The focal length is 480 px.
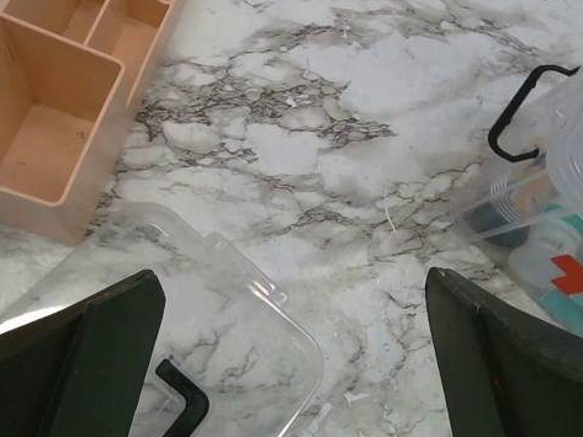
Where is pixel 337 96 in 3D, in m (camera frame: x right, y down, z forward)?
(0.037, -0.099, 0.391)

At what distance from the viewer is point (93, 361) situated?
0.104 meters

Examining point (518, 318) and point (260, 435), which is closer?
point (518, 318)

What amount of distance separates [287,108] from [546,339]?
312 mm

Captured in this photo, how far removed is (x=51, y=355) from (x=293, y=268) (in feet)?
0.848

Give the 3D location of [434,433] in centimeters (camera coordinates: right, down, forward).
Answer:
(10.3, 15.6, 34.2)

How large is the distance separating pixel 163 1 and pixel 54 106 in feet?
0.320

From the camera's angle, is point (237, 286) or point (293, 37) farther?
point (293, 37)

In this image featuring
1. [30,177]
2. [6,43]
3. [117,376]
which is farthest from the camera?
[30,177]

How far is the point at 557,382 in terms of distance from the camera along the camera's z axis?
0.069 meters

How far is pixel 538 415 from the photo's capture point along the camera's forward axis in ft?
0.245

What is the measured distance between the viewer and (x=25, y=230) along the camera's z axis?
0.297 meters

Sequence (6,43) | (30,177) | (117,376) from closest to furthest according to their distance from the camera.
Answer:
1. (117,376)
2. (6,43)
3. (30,177)

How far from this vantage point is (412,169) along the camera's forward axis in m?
0.394

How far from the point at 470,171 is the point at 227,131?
0.691ft

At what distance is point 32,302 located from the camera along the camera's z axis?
11.45 inches

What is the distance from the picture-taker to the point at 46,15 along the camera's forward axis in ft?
0.952

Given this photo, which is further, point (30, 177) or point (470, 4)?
point (470, 4)

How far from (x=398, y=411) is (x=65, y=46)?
30.8 centimetres

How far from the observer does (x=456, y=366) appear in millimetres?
118

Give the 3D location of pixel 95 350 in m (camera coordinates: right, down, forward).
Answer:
(-0.042, 0.028, 0.106)

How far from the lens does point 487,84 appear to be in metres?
0.445
